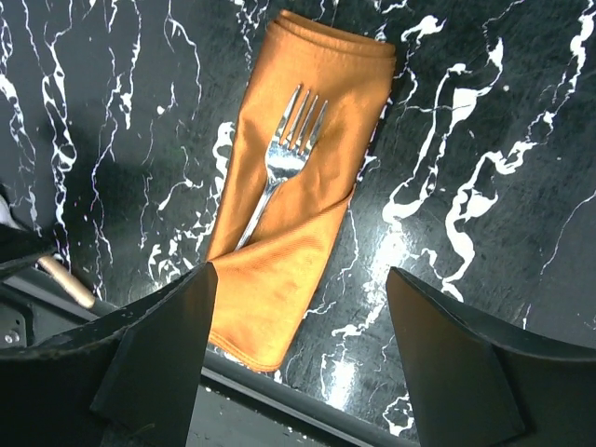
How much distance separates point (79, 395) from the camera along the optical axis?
61 mm

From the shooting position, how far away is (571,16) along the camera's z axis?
0.607 feet

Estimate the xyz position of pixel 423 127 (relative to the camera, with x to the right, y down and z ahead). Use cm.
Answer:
(7.4, -6.1, 22.2)

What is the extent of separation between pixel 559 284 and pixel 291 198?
0.585 ft

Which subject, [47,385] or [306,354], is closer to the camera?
[47,385]

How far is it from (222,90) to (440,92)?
0.14m

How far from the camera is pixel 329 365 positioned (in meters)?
0.30

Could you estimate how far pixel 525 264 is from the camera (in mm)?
227

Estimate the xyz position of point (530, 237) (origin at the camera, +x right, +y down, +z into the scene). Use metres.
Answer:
(0.140, 0.006, 0.222)

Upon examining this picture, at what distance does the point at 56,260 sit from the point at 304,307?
263 mm

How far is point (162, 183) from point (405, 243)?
0.634 ft

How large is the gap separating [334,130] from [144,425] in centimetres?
18.1

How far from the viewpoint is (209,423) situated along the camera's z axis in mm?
356

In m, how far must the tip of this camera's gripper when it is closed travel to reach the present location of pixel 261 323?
0.14

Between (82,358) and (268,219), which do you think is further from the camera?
(268,219)

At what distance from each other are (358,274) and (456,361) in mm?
183

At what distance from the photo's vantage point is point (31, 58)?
0.966 ft

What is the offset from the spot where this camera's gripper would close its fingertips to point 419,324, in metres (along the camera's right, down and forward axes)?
(0.036, 0.009, -0.043)

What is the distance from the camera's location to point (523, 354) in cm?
6.0

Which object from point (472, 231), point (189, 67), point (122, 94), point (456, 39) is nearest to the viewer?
point (456, 39)

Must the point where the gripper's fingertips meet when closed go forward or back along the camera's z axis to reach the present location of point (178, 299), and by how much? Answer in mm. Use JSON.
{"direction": "back", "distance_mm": 40}

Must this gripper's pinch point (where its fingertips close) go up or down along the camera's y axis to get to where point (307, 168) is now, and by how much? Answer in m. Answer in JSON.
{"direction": "up", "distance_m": 0.058}

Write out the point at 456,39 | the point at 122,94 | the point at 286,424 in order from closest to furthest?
the point at 456,39, the point at 122,94, the point at 286,424

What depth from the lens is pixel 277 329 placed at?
27.3 cm

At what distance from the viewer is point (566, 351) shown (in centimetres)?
6.4

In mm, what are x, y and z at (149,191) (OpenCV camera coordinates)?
(-125, -30, 298)
